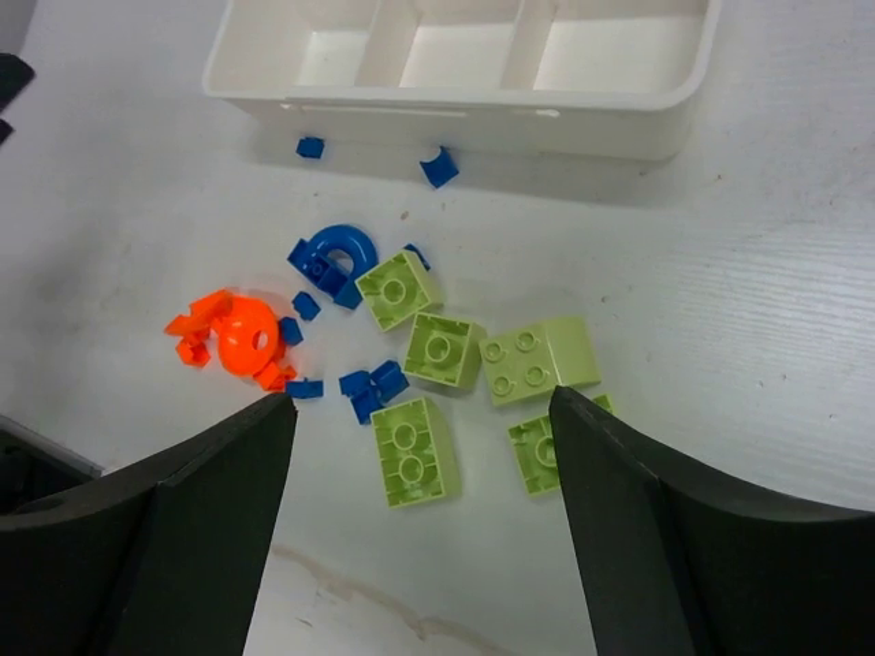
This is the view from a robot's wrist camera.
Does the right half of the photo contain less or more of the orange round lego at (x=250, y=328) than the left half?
Less.
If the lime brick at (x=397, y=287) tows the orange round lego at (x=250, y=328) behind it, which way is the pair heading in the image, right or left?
Right.
